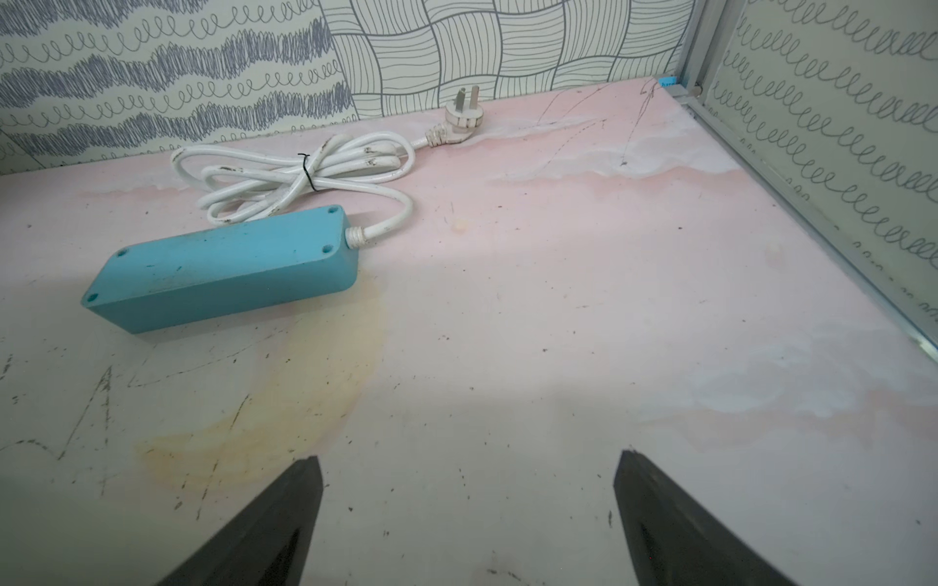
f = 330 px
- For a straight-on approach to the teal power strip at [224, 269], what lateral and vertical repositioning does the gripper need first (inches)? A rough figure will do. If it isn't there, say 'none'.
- 6 in left / 0 in up
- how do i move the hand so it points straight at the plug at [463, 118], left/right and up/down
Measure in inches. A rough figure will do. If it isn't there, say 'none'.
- 0 in left / 3 in up
